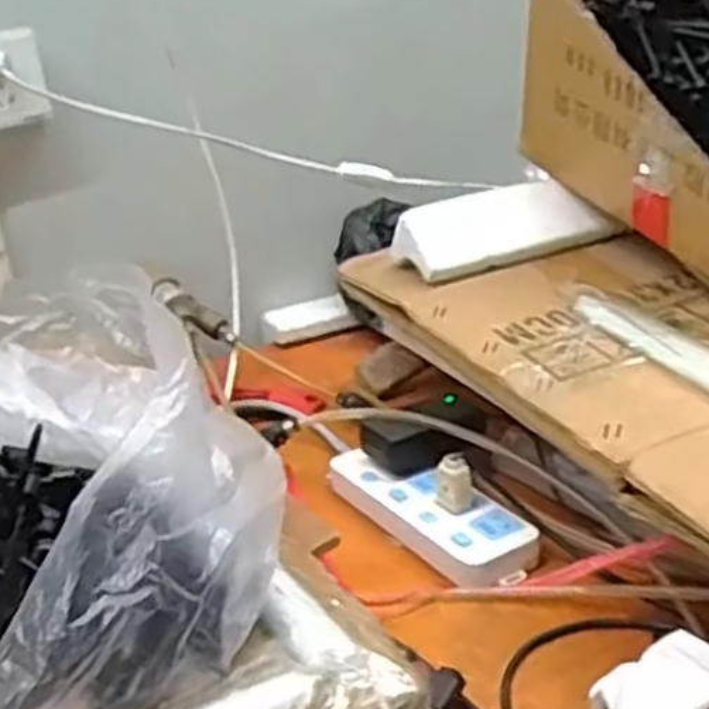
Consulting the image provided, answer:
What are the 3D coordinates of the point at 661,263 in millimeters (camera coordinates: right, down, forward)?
(264, -76, 851)

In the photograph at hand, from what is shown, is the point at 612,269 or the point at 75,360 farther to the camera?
the point at 612,269

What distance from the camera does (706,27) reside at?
789mm

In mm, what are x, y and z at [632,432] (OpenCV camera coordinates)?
(180, 52, 630)

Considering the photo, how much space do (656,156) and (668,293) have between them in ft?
0.37

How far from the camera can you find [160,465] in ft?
1.43

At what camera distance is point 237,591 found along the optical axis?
44.5 cm

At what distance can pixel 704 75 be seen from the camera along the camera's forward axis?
0.75 m

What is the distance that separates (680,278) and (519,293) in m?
0.14

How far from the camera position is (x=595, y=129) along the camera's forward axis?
0.84m

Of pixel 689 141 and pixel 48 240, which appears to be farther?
pixel 48 240

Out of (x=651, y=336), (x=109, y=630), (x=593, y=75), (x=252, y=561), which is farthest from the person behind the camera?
(x=593, y=75)

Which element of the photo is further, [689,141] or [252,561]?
[689,141]

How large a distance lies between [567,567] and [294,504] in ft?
0.73

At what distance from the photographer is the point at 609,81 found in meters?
0.79

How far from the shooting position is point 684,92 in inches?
29.34

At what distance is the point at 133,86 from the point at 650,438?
0.68 metres

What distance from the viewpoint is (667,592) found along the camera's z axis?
25.50 inches

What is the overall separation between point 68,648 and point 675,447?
0.40m

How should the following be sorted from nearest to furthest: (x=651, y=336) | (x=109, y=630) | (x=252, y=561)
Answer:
(x=109, y=630), (x=252, y=561), (x=651, y=336)

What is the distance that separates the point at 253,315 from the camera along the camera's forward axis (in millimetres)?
1191

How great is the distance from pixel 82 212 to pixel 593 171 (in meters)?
0.53

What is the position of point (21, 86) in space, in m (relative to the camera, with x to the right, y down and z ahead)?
(-0.327, -0.260, 0.983)
